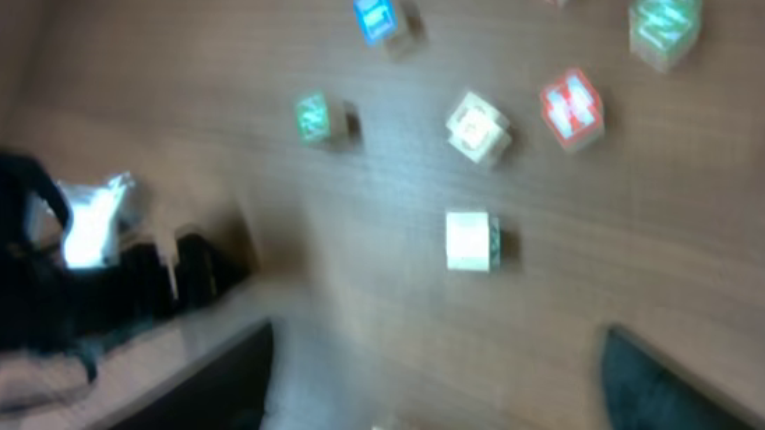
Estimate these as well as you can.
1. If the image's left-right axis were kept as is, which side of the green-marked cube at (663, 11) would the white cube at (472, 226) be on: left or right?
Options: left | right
left
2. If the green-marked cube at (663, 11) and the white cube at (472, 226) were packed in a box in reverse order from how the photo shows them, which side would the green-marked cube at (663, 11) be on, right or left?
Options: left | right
left
